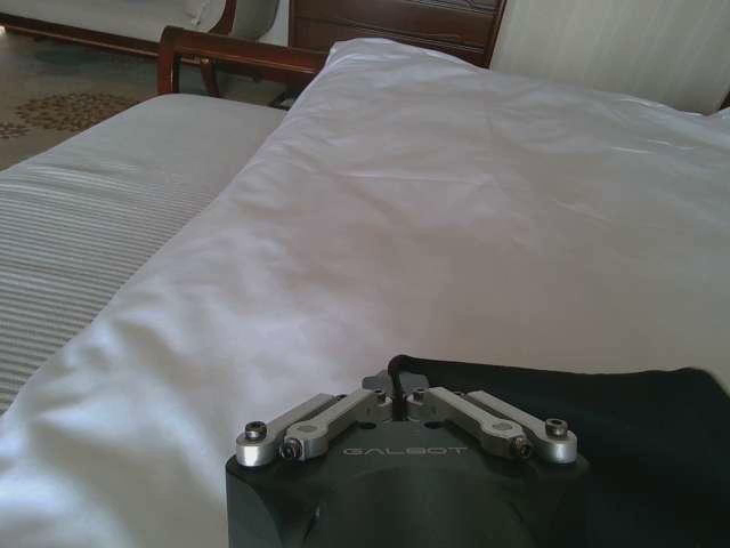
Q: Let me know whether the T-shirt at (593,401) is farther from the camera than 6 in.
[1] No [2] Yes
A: [2]
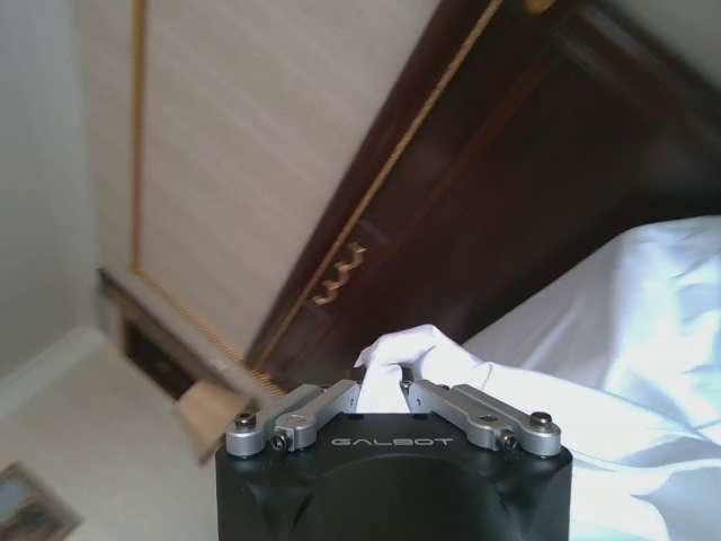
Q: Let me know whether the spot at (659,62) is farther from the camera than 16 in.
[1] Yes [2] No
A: [1]
